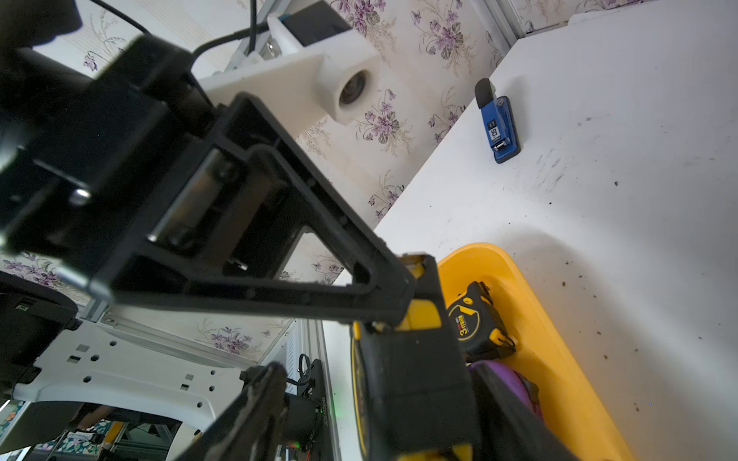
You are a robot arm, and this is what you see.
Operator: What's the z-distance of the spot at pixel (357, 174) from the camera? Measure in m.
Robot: 0.614 m.
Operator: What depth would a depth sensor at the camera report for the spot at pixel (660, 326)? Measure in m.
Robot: 0.193 m.
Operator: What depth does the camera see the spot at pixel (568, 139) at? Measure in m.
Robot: 0.331 m.
